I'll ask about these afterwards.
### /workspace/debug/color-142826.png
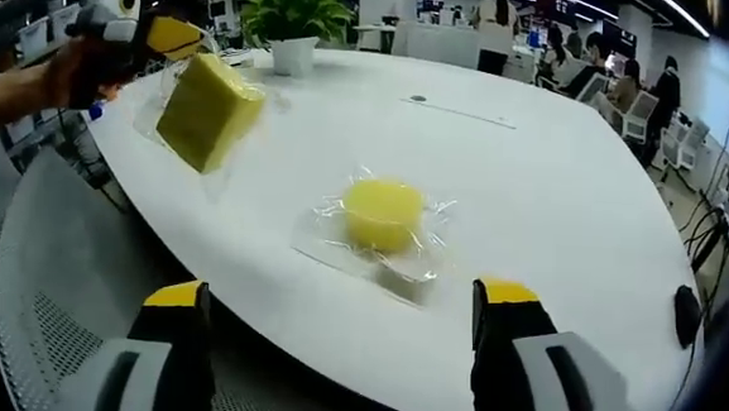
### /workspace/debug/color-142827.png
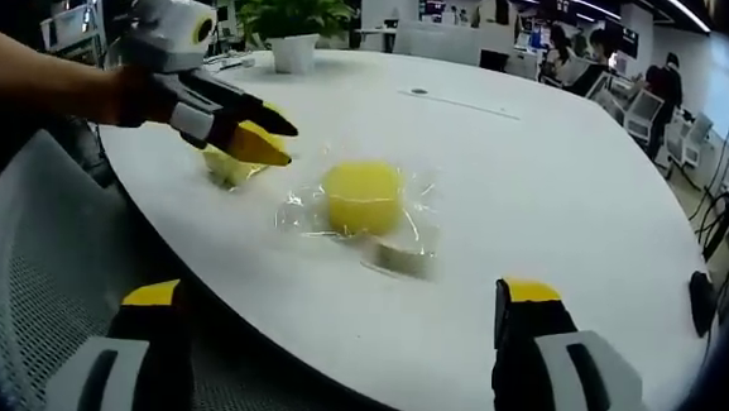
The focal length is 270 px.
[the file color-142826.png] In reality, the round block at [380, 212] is 0.07 m wide.
